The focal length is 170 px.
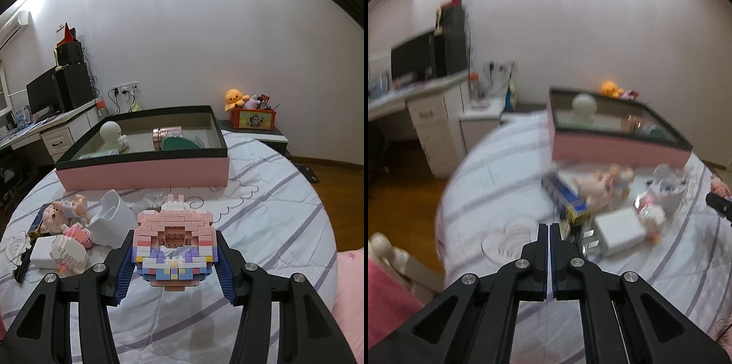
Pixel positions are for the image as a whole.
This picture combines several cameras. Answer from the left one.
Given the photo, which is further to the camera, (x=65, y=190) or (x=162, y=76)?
(x=162, y=76)

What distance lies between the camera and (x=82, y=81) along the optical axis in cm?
100.6

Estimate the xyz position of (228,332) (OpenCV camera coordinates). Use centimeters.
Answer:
(3.8, 11.4, 9.1)

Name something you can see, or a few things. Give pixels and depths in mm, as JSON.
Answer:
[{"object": "red toy bin", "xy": [253, 119], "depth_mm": 1094}, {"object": "small pink brick model", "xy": [77, 234], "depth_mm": 152}, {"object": "white container", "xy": [111, 221], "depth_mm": 143}, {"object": "copper tin", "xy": [157, 139], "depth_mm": 281}, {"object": "white bead-like model", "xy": [69, 252], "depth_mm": 130}, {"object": "monitor", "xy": [43, 95], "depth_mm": 1049}]

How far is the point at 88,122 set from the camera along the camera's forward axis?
1.111 metres

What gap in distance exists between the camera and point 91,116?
3.741 feet

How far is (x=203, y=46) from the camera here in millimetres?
971

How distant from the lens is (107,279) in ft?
0.217

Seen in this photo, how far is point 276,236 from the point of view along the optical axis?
0.516ft

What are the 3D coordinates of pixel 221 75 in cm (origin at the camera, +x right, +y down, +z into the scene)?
(30.0, -80.3, 109.8)

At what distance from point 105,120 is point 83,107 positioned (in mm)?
906

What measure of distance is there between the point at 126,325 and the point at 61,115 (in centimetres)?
130.0

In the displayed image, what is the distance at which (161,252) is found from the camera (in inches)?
3.65

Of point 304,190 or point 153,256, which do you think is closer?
point 153,256

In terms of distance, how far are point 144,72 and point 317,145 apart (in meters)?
1.704

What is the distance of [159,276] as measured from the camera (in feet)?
0.259

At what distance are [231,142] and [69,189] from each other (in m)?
0.314
